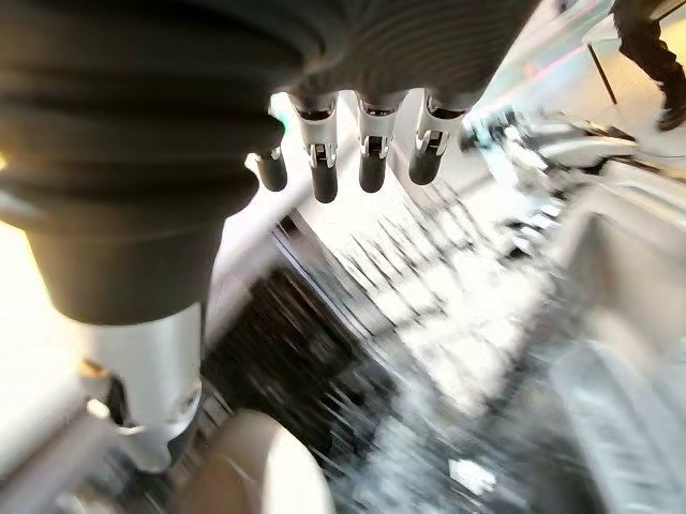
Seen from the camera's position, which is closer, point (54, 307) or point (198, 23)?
point (198, 23)

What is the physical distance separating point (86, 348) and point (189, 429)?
1.69 inches

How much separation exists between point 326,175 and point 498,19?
0.108 m

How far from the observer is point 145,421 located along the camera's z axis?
88 mm

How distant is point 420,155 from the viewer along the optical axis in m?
0.145

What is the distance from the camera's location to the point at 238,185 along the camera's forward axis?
0.212 feet

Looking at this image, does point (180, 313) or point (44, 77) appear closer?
point (44, 77)

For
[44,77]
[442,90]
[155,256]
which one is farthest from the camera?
[442,90]

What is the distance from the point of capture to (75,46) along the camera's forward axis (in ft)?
0.130

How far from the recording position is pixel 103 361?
73 millimetres

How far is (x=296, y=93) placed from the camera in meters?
0.094

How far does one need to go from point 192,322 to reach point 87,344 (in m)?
0.020

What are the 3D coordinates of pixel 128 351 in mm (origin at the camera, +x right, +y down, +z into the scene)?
(-43, 17, 73)

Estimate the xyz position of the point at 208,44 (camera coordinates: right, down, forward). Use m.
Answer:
(-0.016, -0.031, 0.046)

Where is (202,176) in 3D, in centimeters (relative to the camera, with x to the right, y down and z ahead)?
(-2.2, -1.7, 5.9)

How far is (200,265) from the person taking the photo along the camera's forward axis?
0.230 feet

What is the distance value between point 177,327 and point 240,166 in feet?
0.125

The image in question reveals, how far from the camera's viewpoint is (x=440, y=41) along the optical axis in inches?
2.67

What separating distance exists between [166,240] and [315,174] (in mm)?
118

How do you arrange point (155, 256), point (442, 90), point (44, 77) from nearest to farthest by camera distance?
point (44, 77)
point (155, 256)
point (442, 90)

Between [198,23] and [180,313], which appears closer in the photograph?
[198,23]

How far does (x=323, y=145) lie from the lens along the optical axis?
15.1 cm

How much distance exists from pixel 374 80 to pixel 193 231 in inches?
2.16
